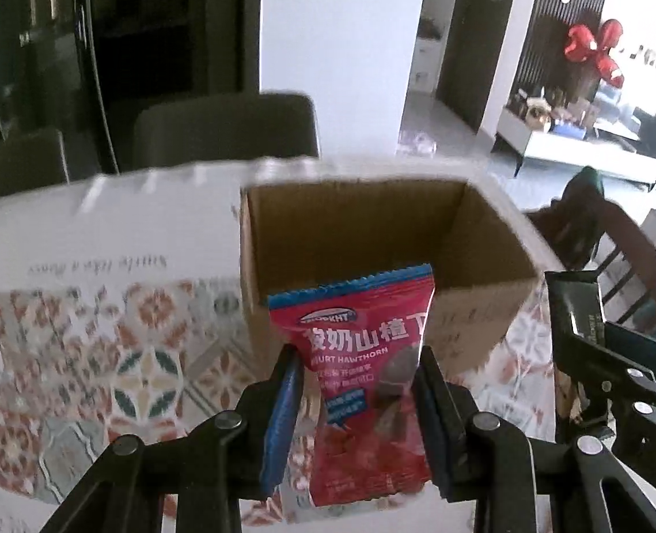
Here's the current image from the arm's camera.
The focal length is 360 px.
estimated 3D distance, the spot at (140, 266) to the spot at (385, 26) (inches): 47
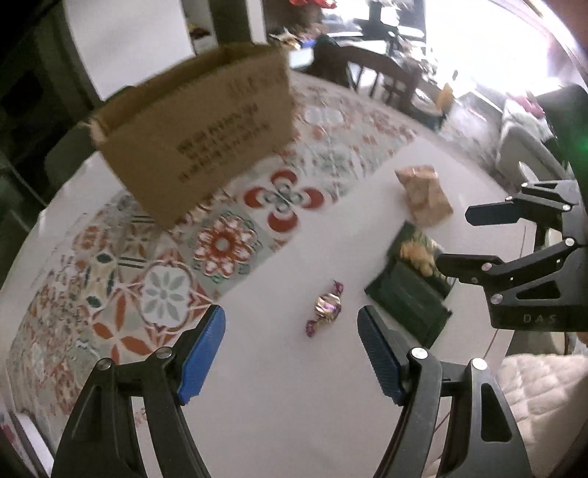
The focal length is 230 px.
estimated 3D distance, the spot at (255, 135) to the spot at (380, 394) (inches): 12
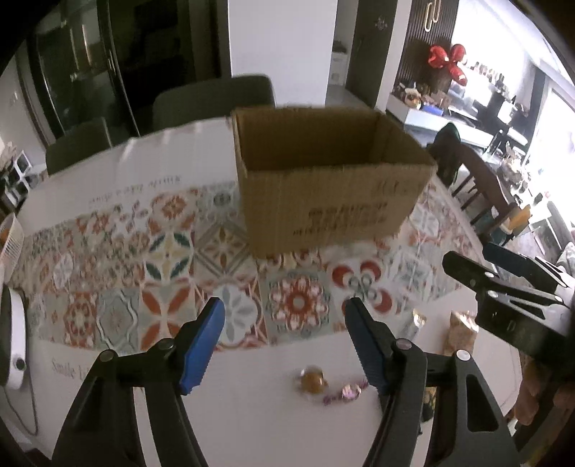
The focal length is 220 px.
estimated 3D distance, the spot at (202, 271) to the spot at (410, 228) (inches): 14
